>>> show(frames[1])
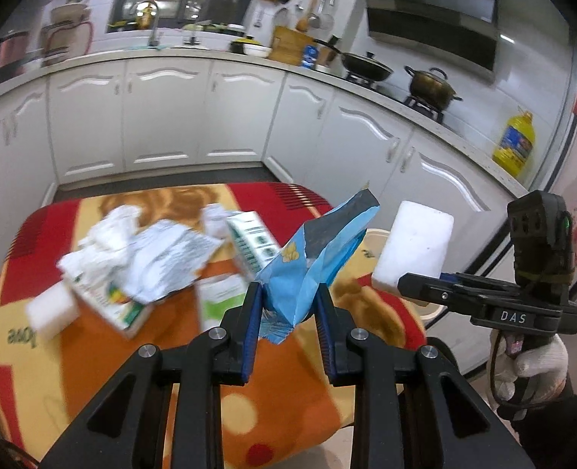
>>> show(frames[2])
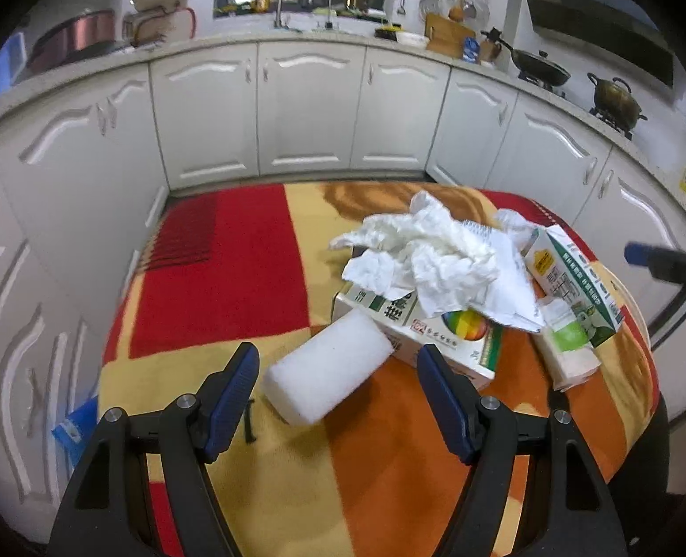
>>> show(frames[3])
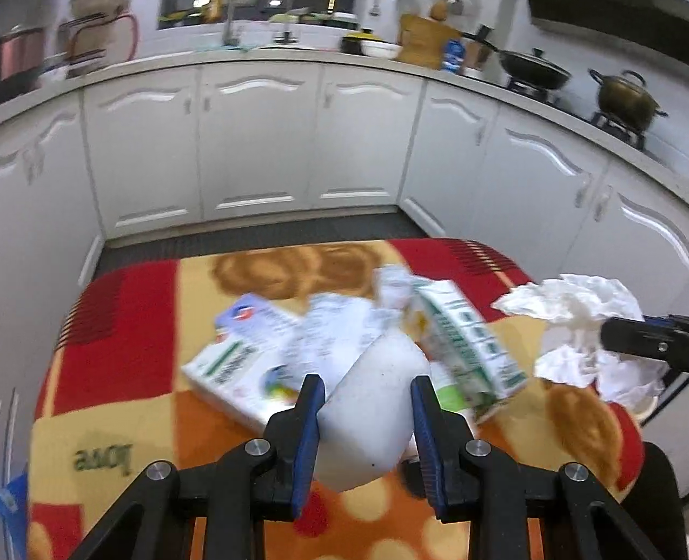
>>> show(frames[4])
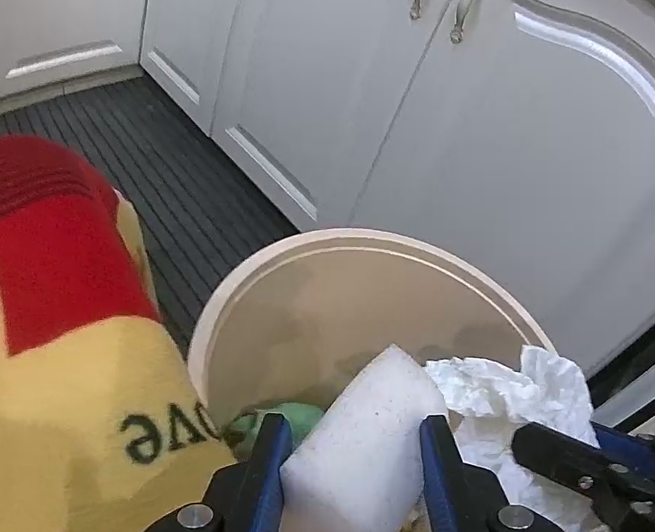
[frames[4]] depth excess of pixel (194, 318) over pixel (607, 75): 14 inches.
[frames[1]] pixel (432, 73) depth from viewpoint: 30 inches.
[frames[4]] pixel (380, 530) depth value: 4 inches.
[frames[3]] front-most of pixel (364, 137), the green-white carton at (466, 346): The green-white carton at (466, 346).
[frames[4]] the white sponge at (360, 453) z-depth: 4 inches.
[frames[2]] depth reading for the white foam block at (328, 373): 4 inches.
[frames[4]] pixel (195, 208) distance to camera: 37 inches.
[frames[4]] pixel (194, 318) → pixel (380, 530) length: 28 inches.
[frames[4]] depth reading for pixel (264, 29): 31 inches.
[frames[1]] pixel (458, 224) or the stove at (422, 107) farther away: The stove at (422, 107).
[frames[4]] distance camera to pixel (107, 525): 5 inches.
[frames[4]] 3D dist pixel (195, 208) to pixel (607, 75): 31 inches.
